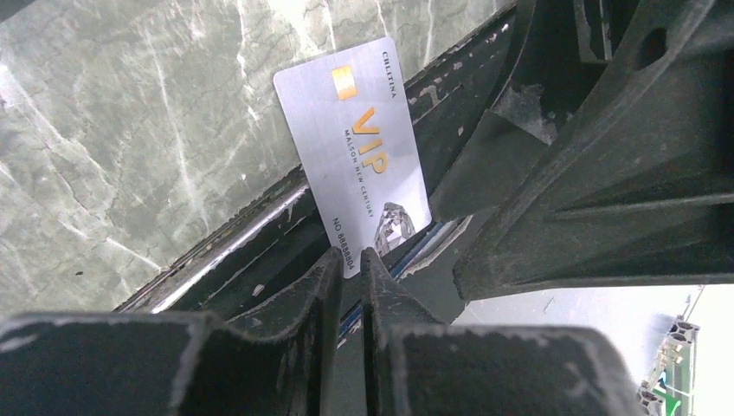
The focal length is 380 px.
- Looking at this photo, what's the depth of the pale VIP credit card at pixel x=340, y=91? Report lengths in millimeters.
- Roughly 140 mm.
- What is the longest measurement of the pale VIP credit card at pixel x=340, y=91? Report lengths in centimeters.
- That's around 8.3 cm.
